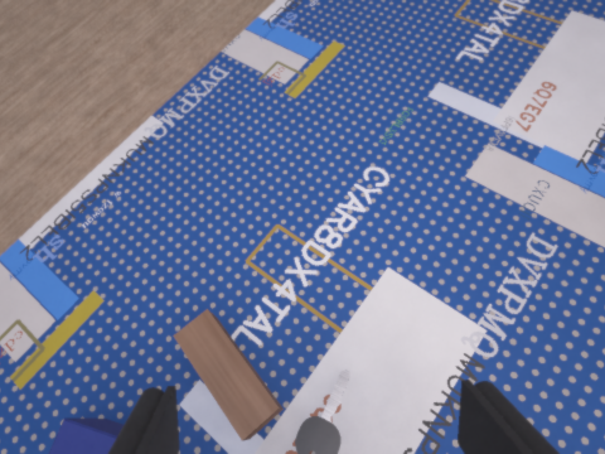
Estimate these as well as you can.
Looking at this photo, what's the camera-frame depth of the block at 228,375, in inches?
9.6 inches.
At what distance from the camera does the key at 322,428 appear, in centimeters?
24.5 centimeters.
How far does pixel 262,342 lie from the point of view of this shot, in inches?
10.7 inches.
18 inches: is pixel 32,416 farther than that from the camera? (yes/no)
No.
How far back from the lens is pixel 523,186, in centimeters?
31.0 centimeters.
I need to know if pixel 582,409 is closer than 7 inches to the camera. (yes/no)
No.
